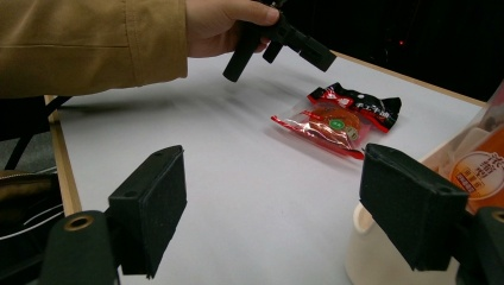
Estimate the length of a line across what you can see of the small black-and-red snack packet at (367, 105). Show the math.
Actual size: about 10.4 cm
Opposite edges: (326, 88), (397, 117)
Size in pixels = sqrt((397 - 326)^2 + (117 - 88)^2) = 77 px
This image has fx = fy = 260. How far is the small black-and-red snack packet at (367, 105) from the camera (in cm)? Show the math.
Depth = focal length * actual size / size in pixels = 260 * 10.4 / 77 = 35.1 cm
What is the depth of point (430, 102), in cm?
38.9
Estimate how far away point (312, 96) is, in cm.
36.7
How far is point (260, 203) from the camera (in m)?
0.23
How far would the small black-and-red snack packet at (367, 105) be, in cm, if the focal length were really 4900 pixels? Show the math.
Depth = focal length * actual size / size in pixels = 4900 * 10.4 / 77 = 661.8 cm
